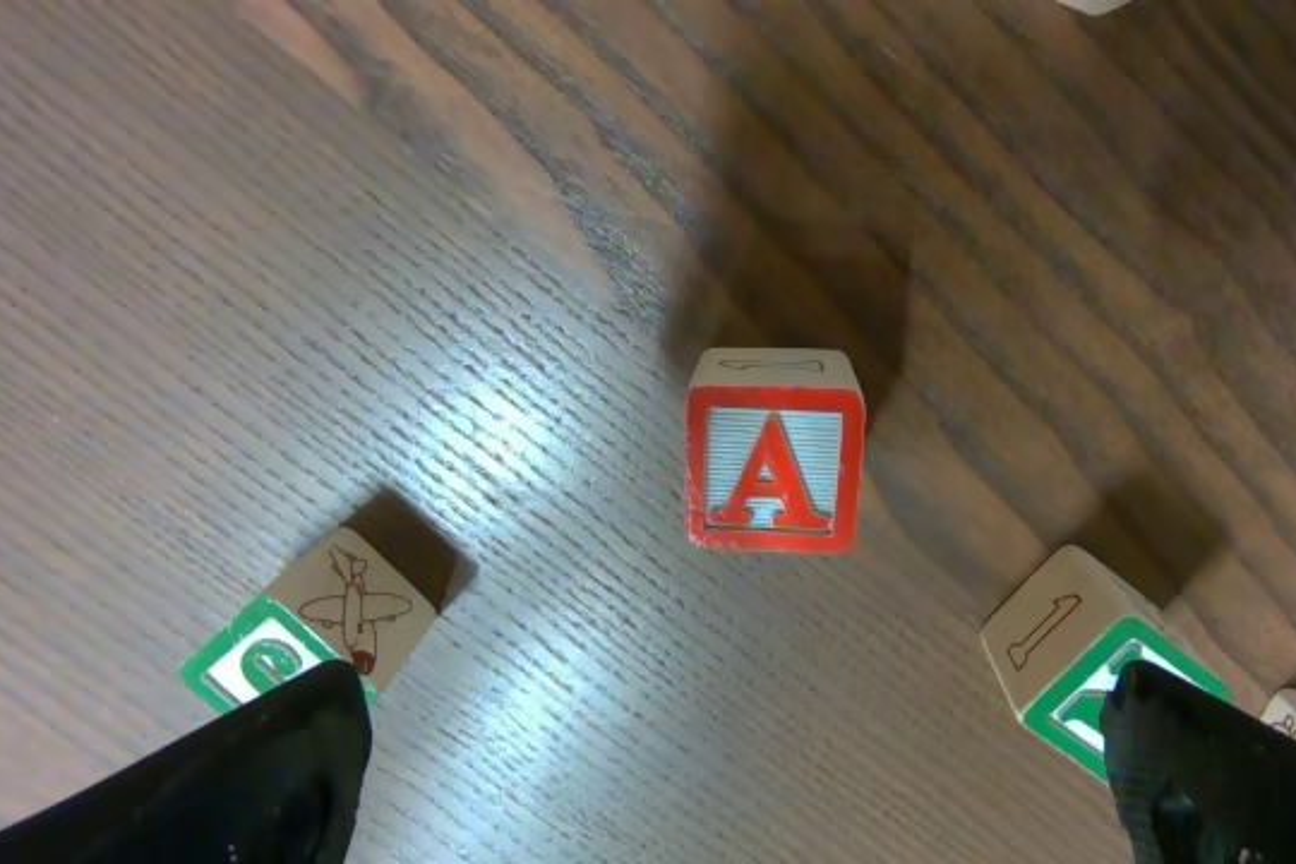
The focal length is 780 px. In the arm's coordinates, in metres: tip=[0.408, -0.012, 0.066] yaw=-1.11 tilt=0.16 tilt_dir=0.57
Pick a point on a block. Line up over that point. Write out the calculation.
Block: at (774, 399)
Going straight down, the gripper lands at: (727, 549)
Offset right in the image ≈ 0.008 m
Offset up in the image ≈ 0.027 m
Image right, in the arm's axes = (cos(yaw), sin(yaw)) = (cos(-1.11), sin(-1.11)) = (0.445, -0.896)
Image up, in the arm's axes = (-sin(yaw), cos(yaw)) = (0.896, 0.445)
Move = offset right × image right + offset up × image up = 0.008 × (0.445, -0.896) + 0.027 × (0.896, 0.445) = (0.028, 0.005) m
Target = tip + move = (0.408, -0.012) + (0.028, 0.005) = (0.436, -0.007) m
Distance to move = √(0.028² + 0.005²) = 0.028 m
Lined up to begin with (within 0.02 m)? 0.028 ≥ 0.02, so no
